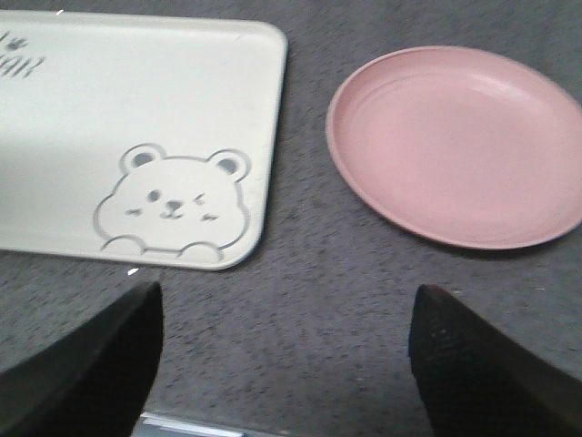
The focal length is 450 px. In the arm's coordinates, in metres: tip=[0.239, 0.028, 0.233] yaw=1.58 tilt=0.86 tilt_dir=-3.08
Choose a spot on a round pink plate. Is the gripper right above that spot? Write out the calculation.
Round pink plate: pixel (456, 140)
Going straight down, the gripper lands at: (300, 390)
Offset right in the picture ≈ 0.124 m
Offset up in the picture ≈ 0.185 m
Picture right, in the arm's axes = (cos(yaw), sin(yaw)) = (cos(1.58), sin(1.58)) = (-0.009, 1.000)
Picture up, in the arm's axes = (-sin(yaw), cos(yaw)) = (-1.000, -0.009)
Move = offset right · picture right + offset up · picture up = 0.124 · (-0.009, 1.000) + 0.185 · (-1.000, -0.009) = (-0.186, 0.122) m
Goal = tip + move = (0.239, 0.028) + (-0.186, 0.122) = (0.053, 0.150) m
Distance to move = √((-0.186)² + 0.122²) = 0.222 m
Lined up (within 0.02 m)? 0.222 ≥ 0.02, so no
